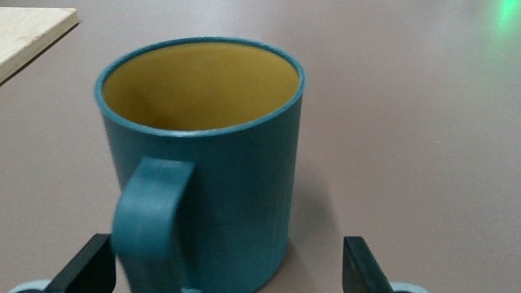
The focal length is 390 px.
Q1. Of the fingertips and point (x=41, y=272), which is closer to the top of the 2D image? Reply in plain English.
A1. The fingertips are nearer the top of the 2D image than point (x=41, y=272).

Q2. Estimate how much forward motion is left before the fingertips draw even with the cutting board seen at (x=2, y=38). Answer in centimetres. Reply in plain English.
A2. Along where the gripper points, the separation between its tips and the cutting board seen at (x=2, y=38) is 23.4 centimetres.

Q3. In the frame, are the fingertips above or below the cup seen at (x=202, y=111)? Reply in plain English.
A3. The fingertips appear below the cup seen at (x=202, y=111) in the frame.

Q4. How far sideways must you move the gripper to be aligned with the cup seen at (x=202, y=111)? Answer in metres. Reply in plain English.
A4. Lining my fingers up with the cup seen at (x=202, y=111) takes a sideways move of 0.015 metres to the left.

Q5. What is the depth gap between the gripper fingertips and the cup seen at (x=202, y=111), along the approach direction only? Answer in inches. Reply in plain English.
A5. In the gripper's forward direction, the gap from the tips to the cup seen at (x=202, y=111) measures 1.1 inches.

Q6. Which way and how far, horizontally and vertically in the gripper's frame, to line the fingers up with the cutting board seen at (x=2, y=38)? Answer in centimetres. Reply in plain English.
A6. The sideways and vertical offset from the gripper's axis to the cutting board seen at (x=2, y=38) is 24.6 centimetres to the left and 9.9 centimetres up.

